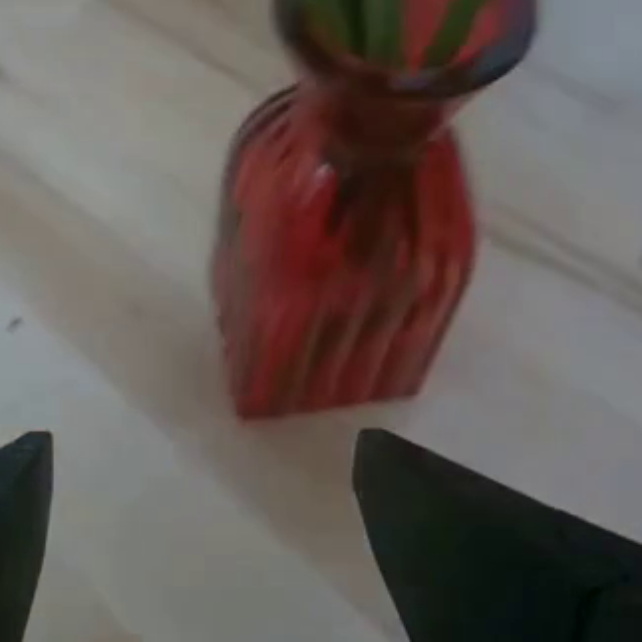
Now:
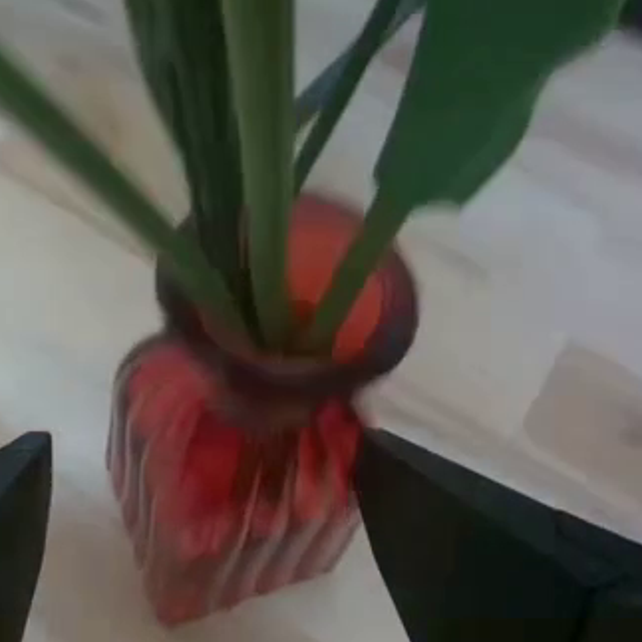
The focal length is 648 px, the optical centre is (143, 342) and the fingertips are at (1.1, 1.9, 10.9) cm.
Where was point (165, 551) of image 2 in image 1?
[254, 337]
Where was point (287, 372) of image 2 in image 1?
[410, 80]
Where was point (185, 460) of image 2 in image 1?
[284, 225]
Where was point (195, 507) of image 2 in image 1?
[288, 280]
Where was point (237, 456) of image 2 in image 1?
[334, 207]
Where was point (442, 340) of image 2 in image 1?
[561, 174]
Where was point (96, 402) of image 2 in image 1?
[196, 212]
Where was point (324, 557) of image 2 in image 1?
[407, 371]
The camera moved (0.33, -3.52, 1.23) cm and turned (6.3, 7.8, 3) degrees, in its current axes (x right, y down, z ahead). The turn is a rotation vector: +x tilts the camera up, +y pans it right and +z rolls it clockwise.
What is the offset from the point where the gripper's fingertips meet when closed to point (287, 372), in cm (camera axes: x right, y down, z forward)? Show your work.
Match in image 1: (410, 80)
Lens distortion: small
With the camera's turn undone = (410, 80) rotated by (-6.3, -7.8, -3) degrees = (293, 159)
Shift in y = 159 − 372 = -213 px
Pixels from centre = 159 − 342 = -183 px
Depth = (focal length × move down − pixels from centre × move ahead) ÷ shift = (648 × (-3.52) − (-183) × 1.23) ÷ (-213) = (-2280.96 − (-225.09)) ÷ (-213) = -2055.87 ÷ (-213) = 9.7 cm
Right of the camera = (x − centre x) × depth ÷ focal length = (287 − 143) × 9.7 ÷ 648 = 2.2 cm
Down from the camera = (y − centre y) × depth ÷ focal length = (372 − 342) × 9.7 ÷ 648 = 0.4 cm
Offset = (right, down, depth) − fingertips = (2.2, 0.4, 9.7) − (1.1, 1.9, 10.9) = (1.1, -1.5, -1.2) cm
Between the fingers? maybe
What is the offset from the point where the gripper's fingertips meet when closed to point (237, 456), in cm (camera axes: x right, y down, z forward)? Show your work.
Match in image 1: (334, 207)
Lens distortion: small
With the camera's turn undone = (334, 207) rotated by (-6.3, -7.8, -3) degrees = (234, 276)
Shift in y = 276 − 456 = -180 px
Pixels from centre = 276 − 342 = -66 px
Depth = (focal length × move down − pixels from centre × move ahead) ÷ shift = (648 × (-3.52) − (-66) × 1.23) ÷ (-180) = (-2280.96 − (-81.18)) ÷ (-180) = -2199.78 ÷ (-180) = 12.2 cm
Right of the camera = (x − centre x) × depth ÷ focal length = (237 − 143) × 12.2 ÷ 648 = 1.8 cm
Down from the camera = (y − centre y) × depth ÷ focal length = (456 − 342) × 12.2 ÷ 648 = 2.1 cm
Offset = (right, down, depth) − fingertips = (1.8, 2.1, 12.2) − (1.1, 1.9, 10.9) = (0.7, 0.2, 1.3) cm
Between the fingers? maybe
